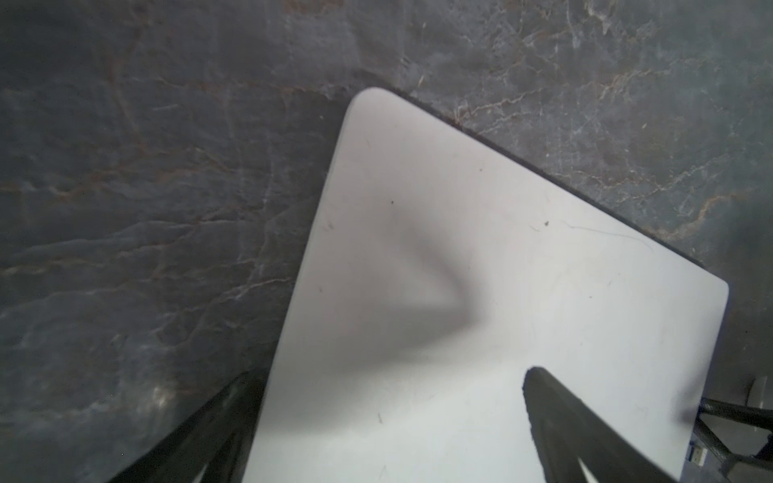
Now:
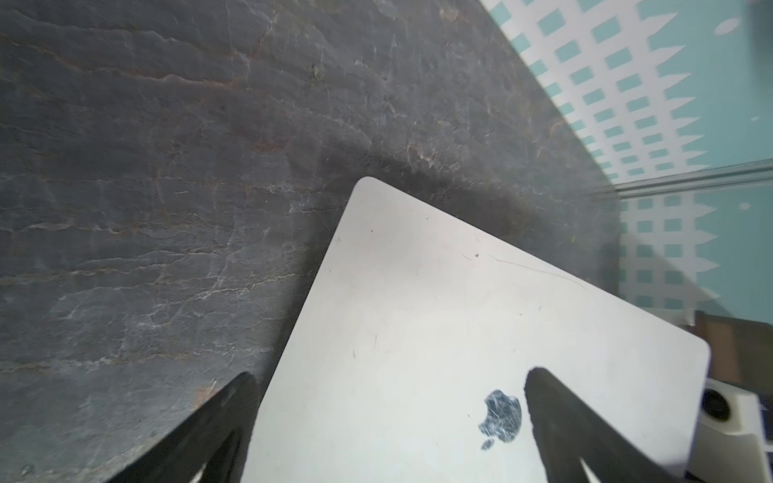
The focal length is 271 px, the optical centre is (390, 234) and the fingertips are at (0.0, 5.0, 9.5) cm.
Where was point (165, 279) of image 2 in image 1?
[168, 271]
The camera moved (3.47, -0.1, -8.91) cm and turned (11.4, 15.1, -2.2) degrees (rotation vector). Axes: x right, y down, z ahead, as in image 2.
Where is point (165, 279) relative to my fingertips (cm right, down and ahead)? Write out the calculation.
Match in image 1: (168, 271)
Lens distortion: small
Corrected for the turn = (168, 271) rotated by (-11.4, -15.1, 2.2) degrees = (-13, 338)
Shift in x = -13 - 165 = -178 px
Pixels from centre = -13 - 390 = -403 px
Depth = (focal length · move right - pixels from centre · move ahead) / shift = (271 · 3.47 - (-403) · (-8.91)) / (-178) = (940.37 - 3590.73) / (-178) = -2650.36 / (-178) = 14.9 cm
Right of the camera = (x - centre x) · depth / focal length = (165 - 390) · 14.9 / 271 = -12.4 cm
Down from the camera = (y - centre y) · depth / focal length = (279 - 234) · 14.9 / 271 = 2.5 cm
From the fingertips = (right, down, depth) - fingertips = (-12.4, 2.5, 14.9) - (0.0, 5.0, 9.5) = (-12.4, -2.5, 5.4) cm
Would closing now pinch that exact spot? no
